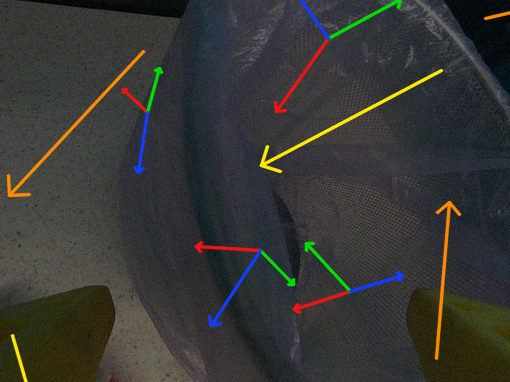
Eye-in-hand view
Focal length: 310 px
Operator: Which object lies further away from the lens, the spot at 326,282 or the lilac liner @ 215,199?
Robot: The farther one is the spot at 326,282.
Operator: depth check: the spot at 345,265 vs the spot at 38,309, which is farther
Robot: I'd go with the spot at 345,265.
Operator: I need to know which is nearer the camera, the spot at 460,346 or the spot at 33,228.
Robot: The nearer one is the spot at 460,346.
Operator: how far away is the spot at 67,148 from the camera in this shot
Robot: Depth: 32.9 cm.
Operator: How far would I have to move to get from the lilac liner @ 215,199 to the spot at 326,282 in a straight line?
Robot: That's roughly 31.0 cm.
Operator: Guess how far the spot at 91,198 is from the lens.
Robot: Depth: 32.7 cm.
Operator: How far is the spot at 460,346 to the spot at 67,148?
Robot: It comes to 36.8 cm.
